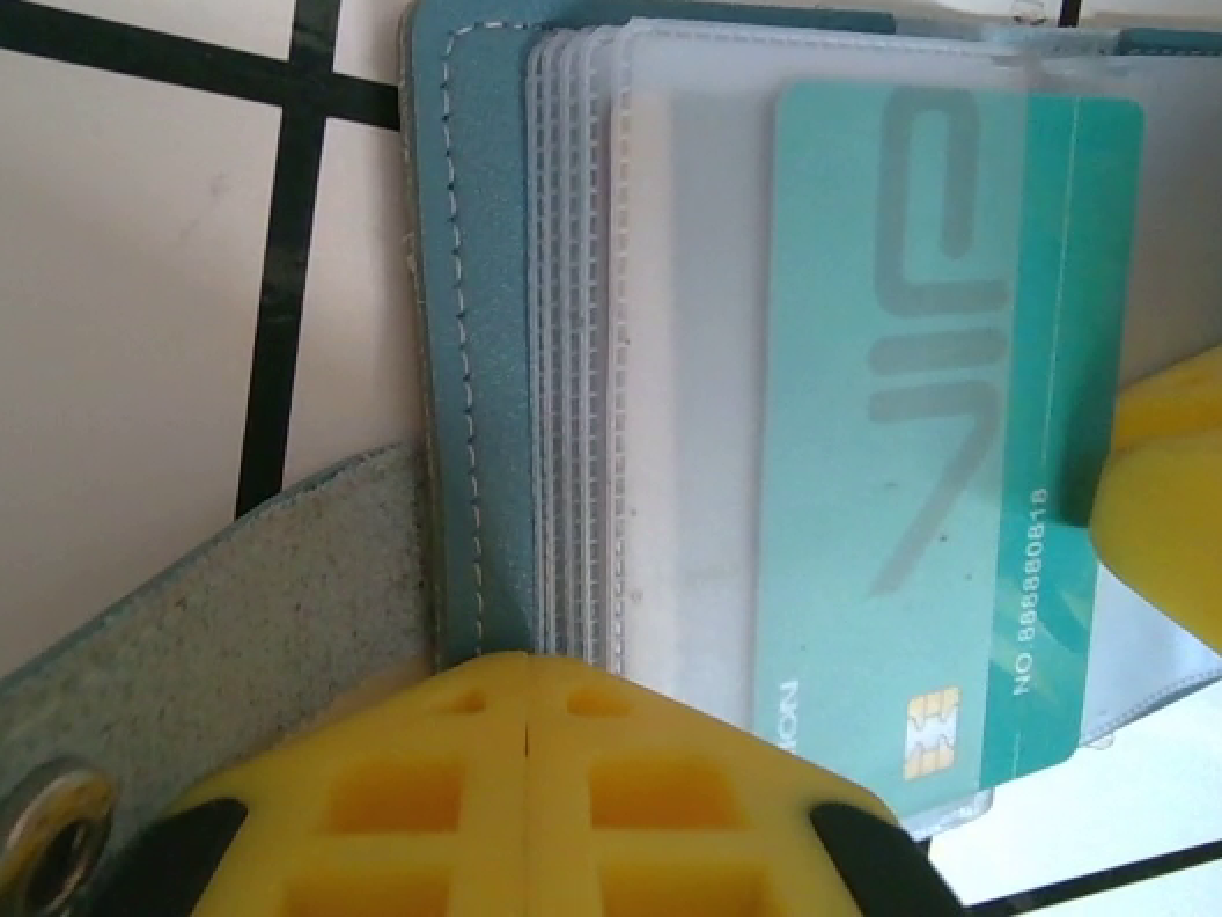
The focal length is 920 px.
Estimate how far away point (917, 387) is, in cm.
10.0
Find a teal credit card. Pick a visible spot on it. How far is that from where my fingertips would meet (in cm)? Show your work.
Where the fingertips would meet: pixel (527, 700), depth ≈ 9.4 cm
Teal credit card: pixel (952, 223), depth ≈ 9.9 cm
Forward = object depth − fingertip depth = 9.9 − 9.4 = 0.5 cm
Right of the fingertips ≈ 4.6 cm
Down from the fingertips ≈ -5.0 cm
Total distance = √(forward² + right² + down²) = √(0.5² + 4.6² + (-5.0)²) = 6.8 cm
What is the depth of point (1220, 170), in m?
0.12
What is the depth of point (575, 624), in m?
0.09
